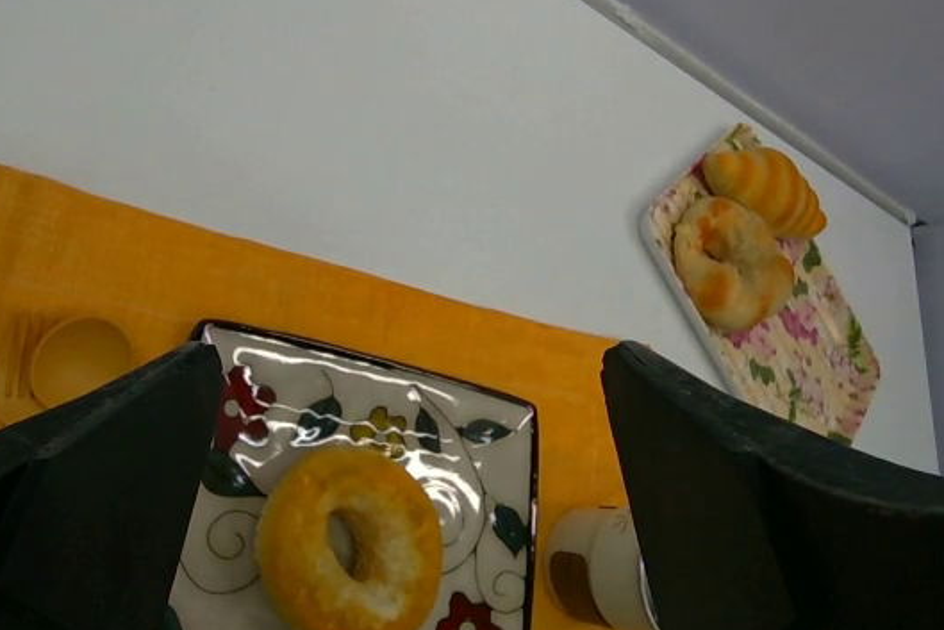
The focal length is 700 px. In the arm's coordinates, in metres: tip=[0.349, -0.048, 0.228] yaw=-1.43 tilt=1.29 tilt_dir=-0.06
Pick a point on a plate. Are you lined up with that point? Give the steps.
Plate: pixel (477, 438)
Where the gripper would land if lowered straight down: (171, 441)
Gap right in the picture ≈ 0.165 m
Gap up in the picture ≈ 0.010 m
Picture right, in the arm's axes = (cos(yaw), sin(yaw)) = (cos(-1.43), sin(-1.43)) = (0.140, -0.990)
Picture up, in the arm's axes = (-sin(yaw), cos(yaw)) = (0.990, 0.140)
Move = gap right · picture right + gap up · picture up = 0.165 · (0.140, -0.990) + 0.010 · (0.990, 0.140) = (0.033, -0.162) m
Target = tip + move = (0.349, -0.048) + (0.033, -0.162) = (0.382, -0.210) m
Distance to move = √(0.033² + (-0.162)²) = 0.165 m
Lined up (within 0.02 m)? 0.165 ≥ 0.02, so no
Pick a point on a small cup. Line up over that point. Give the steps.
Small cup: pixel (598, 570)
Where the gripper would land if lowered straight down: (171, 441)
Gap right in the picture ≈ 0.223 m
Gap up in the picture ≈ -0.061 m
Picture right, in the arm's axes = (cos(yaw), sin(yaw)) = (cos(-1.43), sin(-1.43)) = (0.140, -0.990)
Picture up, in the arm's axes = (-sin(yaw), cos(yaw)) = (0.990, 0.140)
Move = gap right · picture right + gap up · picture up = 0.223 · (0.140, -0.990) + (-0.061) · (0.990, 0.140) = (-0.029, -0.229) m
Target = tip + move = (0.349, -0.048) + (-0.029, -0.229) = (0.320, -0.277) m
Distance to move = √((-0.029)² + (-0.229)²) = 0.231 m
Lined up before moving (within 0.02 m)? 0.231 ≥ 0.02, so no
